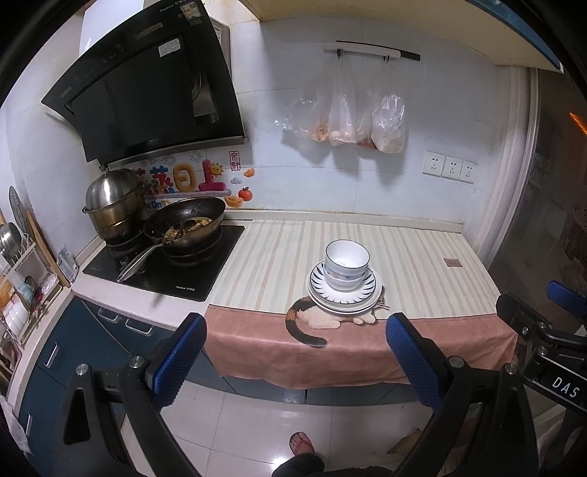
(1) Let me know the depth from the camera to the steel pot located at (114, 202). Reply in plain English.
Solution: About 678 mm from the camera.
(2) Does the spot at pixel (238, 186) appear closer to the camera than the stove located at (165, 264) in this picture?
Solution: No
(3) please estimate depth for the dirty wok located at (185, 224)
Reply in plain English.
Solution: Approximately 791 mm.
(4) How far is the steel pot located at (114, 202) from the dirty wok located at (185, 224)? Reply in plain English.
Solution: That's roughly 340 mm.
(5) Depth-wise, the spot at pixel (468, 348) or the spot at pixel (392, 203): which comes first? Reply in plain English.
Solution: The spot at pixel (468, 348).
